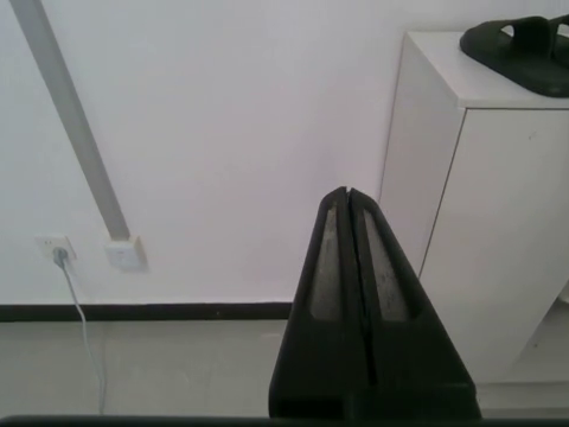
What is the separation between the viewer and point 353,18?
0.468 m

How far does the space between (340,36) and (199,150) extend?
0.250 metres

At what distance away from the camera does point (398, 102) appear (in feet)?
1.605

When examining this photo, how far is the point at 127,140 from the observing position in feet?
1.852

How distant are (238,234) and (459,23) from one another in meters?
0.451

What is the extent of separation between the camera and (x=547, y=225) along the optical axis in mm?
383

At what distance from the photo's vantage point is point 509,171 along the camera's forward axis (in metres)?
0.338

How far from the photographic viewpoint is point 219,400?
69.6 centimetres

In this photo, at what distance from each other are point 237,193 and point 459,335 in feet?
1.272

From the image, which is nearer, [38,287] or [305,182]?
[305,182]

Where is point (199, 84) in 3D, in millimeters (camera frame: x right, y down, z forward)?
(-111, -169, 516)

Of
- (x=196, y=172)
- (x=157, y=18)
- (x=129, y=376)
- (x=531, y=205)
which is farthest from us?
(x=129, y=376)

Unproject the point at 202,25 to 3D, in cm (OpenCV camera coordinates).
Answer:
(-9.9, -22.7, 47.5)

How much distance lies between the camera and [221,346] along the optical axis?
0.761 meters

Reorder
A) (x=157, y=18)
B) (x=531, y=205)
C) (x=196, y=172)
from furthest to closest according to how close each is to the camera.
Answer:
(x=196, y=172) > (x=157, y=18) > (x=531, y=205)

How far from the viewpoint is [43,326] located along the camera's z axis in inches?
31.47

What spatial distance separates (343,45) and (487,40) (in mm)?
180

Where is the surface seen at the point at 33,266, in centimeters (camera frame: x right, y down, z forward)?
(-44.5, 9.4, 71.7)

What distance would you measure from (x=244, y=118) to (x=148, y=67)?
134 millimetres

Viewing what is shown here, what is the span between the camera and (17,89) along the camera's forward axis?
1.712 ft

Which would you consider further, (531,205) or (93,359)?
(93,359)

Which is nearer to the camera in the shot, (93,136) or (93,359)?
(93,136)

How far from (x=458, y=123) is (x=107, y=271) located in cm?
64.5
